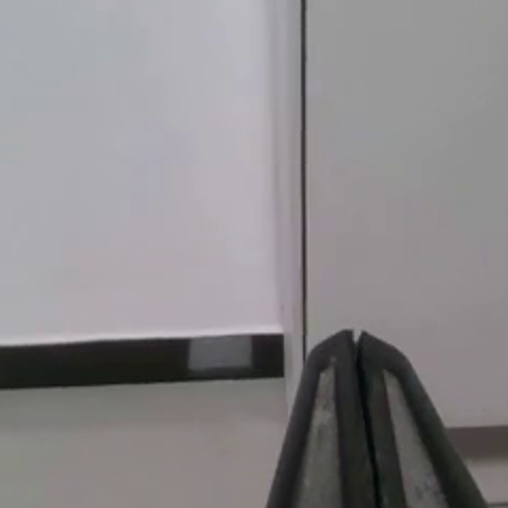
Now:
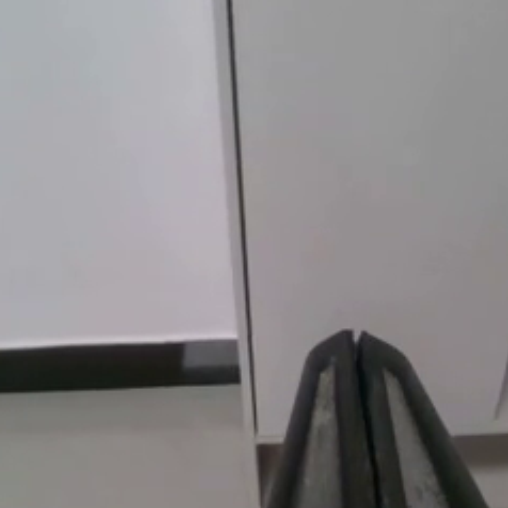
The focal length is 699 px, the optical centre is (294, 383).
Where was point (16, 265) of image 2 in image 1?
[57, 260]
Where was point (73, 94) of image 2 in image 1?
[119, 90]
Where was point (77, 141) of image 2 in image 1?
[122, 137]
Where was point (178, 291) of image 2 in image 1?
[216, 285]
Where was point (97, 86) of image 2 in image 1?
[143, 82]
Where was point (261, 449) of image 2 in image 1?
hidden
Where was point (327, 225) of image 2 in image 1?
[385, 217]
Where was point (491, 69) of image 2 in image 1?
out of view
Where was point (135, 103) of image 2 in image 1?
[180, 99]
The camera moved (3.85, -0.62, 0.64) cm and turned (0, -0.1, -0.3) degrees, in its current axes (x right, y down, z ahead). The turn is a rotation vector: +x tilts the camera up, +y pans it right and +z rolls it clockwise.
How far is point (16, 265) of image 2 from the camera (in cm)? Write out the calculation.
Match in image 1: (57, 260)
Lens distortion: small
With the camera's turn undone = (57, 260) rotated by (0, 0.1, 0.3) degrees = (59, 259)
Parallax in x = 59 - 16 = 43 px
Pixels from centre = 59 - 294 = -235 px
Depth = (focal length * move right - pixels from centre * move ahead) / parallax = (699 * 3.85 - (-235) * 0.64) / 43 = (2691.15 - (-150.4)) / 43 = 2841.55 / 43 = 66.1 cm
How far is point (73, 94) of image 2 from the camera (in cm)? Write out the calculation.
Match in image 1: (119, 90)
Lens distortion: small
With the camera's turn undone = (119, 90) rotated by (0, 0.1, 0.3) degrees = (122, 89)
Parallax in x = 122 - 73 = 49 px
Pixels from centre = 122 - 294 = -172 px
Depth = (focal length * move right - pixels from centre * move ahead) / parallax = (699 * 3.85 - (-172) * 0.64) / 49 = (2691.15 - (-110.08)) / 49 = 2801.23 / 49 = 57.2 cm
